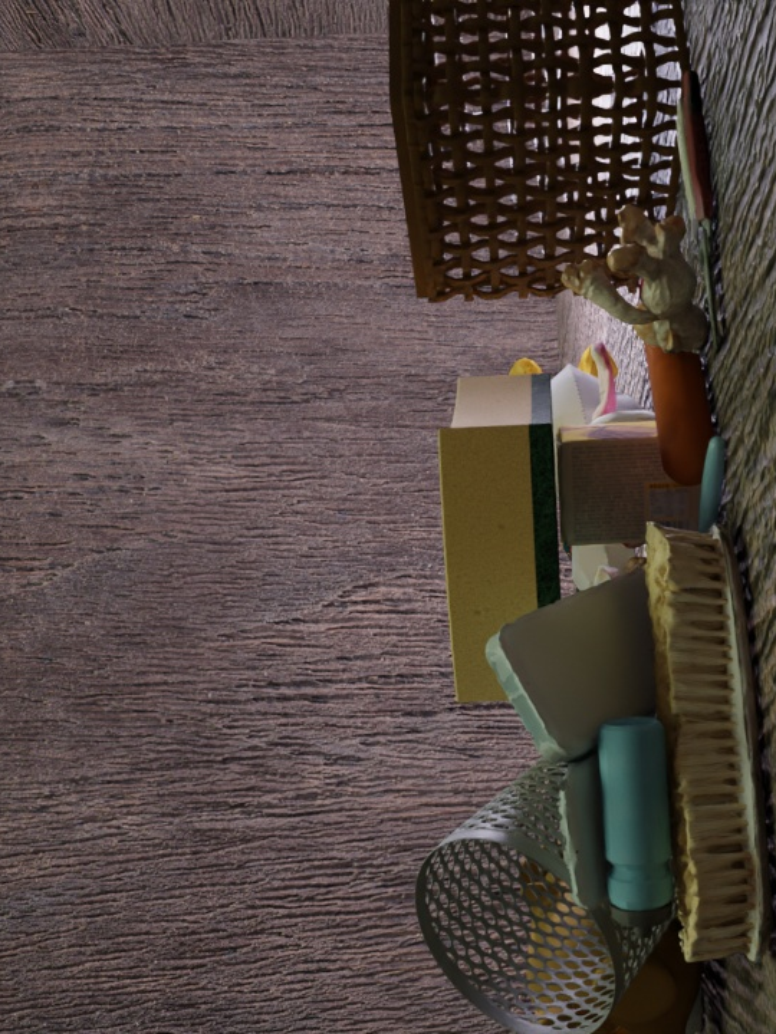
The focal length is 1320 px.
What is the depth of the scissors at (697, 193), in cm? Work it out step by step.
Edge pixels: (682, 73), (716, 349)
Physical size across the view ≈ 18.3 cm
Size in pixels = √((716 − 682)² + (349 − 73)²) = 278 px
Depth = focal length × physical size / size in pixels = 1320 × 18.3 / 278 = 86.9 cm
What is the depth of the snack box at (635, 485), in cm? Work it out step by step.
Edge pixels: (557, 486), (698, 486)
Physical size across the view ≈ 10.7 cm
Size in pixels = 698 − 557 = 141 px
Depth = focal length × physical size / size in pixels = 1320 × 10.7 / 141 = 100.2 cm
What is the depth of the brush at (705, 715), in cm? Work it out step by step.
Edge pixels: (688, 531), (730, 957)
Physical size across the view ≈ 26.4 cm
Size in pixels = √((730 − 688)² + (957 − 531)²) = 428 px
Depth = focal length × physical size / size in pixels = 1320 × 26.4 / 428 = 81.4 cm
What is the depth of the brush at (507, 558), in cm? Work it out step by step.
Edge pixels: (489, 375), (503, 701)
Physical size across the view ≈ 24.6 cm
Size in pixels = √((503 − 489)² + (701 − 375)²) = 326 px
Depth = focal length × physical size / size in pixels = 1320 × 24.6 / 326 = 99.6 cm
